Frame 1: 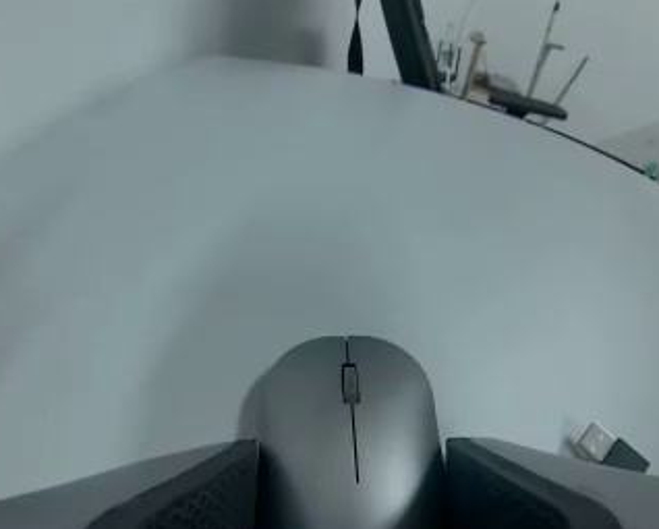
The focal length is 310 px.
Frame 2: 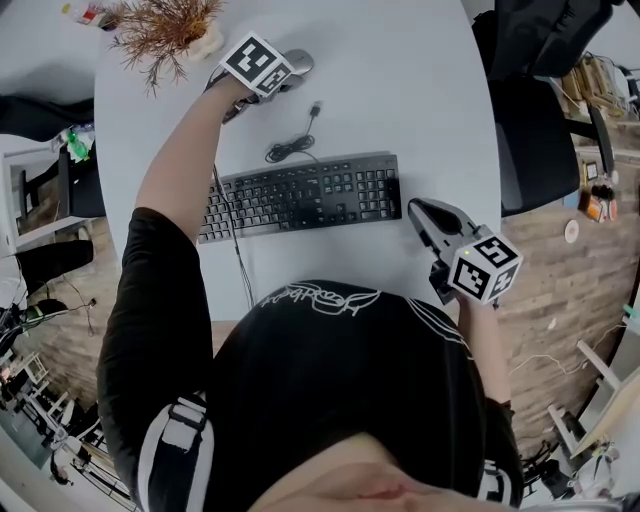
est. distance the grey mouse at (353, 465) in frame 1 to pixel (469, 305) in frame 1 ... 10.1 cm.
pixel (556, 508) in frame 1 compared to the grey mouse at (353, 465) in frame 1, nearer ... Pixel (556, 508) in frame 1.
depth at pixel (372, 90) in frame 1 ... 35.8 cm.
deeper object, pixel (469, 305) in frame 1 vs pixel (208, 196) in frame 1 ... Pixel (208, 196) in frame 1.
